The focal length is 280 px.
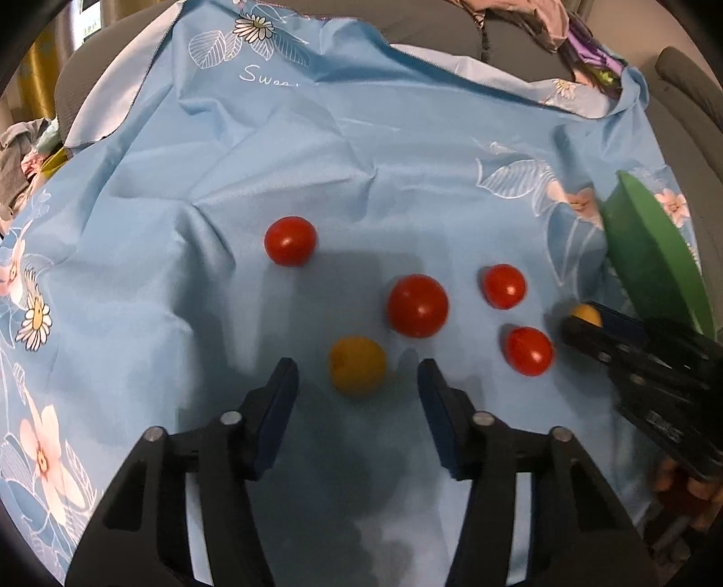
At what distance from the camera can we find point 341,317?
141mm

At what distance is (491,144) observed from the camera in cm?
25.4

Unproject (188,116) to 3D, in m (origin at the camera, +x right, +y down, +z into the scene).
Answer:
(-0.192, -0.197, 0.212)

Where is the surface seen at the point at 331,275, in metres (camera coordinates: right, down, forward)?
(-0.017, -0.011, 0.151)

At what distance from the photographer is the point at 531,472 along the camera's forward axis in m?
0.061

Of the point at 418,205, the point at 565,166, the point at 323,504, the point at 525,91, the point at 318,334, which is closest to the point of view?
the point at 323,504

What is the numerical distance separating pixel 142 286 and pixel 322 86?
33.6 centimetres

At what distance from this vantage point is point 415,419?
120 millimetres

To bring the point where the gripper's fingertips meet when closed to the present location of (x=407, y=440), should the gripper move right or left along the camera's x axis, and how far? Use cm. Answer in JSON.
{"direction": "right", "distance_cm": 2.1}

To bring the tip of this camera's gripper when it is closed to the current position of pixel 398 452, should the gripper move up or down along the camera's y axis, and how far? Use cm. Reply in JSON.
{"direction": "down", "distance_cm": 3.7}

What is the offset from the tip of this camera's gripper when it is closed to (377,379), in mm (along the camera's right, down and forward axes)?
(6, 0, -19)

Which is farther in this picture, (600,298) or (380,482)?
(600,298)

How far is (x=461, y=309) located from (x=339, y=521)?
12.8 centimetres

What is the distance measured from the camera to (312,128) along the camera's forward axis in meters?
0.175

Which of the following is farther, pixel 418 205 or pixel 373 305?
pixel 418 205

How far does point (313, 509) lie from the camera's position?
0.093m

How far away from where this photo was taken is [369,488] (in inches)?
4.01

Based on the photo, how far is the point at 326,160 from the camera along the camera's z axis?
0.154 meters

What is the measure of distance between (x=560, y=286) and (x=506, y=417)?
4.45 inches

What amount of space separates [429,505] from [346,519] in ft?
0.127

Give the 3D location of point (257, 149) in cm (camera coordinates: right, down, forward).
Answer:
(-7.2, -10.0, 16.1)

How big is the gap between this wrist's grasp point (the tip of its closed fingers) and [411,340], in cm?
2.9

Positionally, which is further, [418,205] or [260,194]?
[418,205]

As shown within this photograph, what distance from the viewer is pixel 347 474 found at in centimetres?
10.4

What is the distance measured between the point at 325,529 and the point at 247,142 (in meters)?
0.237

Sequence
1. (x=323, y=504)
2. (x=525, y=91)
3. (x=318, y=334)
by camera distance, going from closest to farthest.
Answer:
(x=323, y=504), (x=318, y=334), (x=525, y=91)

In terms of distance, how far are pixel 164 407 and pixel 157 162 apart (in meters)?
0.217
